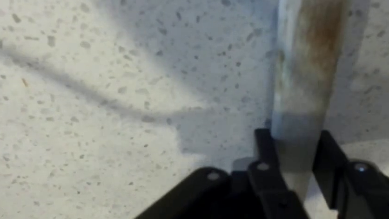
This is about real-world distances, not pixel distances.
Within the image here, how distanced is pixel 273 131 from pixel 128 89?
67mm

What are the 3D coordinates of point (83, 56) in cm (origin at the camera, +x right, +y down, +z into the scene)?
(-4.3, -2.1, 14.1)

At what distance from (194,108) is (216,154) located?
0.034m

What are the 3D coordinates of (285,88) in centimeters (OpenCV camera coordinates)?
(3.7, -0.8, 13.4)

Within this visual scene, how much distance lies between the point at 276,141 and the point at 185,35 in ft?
0.203

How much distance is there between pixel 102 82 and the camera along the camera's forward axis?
0.149m

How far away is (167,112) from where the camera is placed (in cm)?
16.1

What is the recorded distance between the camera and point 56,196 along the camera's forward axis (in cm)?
19.5

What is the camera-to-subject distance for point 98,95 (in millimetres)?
153

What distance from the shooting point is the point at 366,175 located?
0.115 metres

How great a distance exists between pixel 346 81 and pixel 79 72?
11.8 centimetres

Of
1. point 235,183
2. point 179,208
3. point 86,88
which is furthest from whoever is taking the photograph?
point 86,88

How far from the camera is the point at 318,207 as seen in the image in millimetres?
218

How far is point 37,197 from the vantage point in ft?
0.640

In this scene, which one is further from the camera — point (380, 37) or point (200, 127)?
point (200, 127)

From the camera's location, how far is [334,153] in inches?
5.34

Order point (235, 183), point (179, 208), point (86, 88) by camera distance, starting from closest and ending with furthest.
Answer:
point (179, 208) < point (235, 183) < point (86, 88)

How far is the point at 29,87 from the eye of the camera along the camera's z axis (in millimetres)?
149

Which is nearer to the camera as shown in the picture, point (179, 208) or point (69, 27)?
point (179, 208)

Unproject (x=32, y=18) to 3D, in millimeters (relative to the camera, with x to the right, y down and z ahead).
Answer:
(-58, -33, 130)

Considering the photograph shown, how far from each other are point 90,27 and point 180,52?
1.38 inches

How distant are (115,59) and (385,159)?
16.1 centimetres
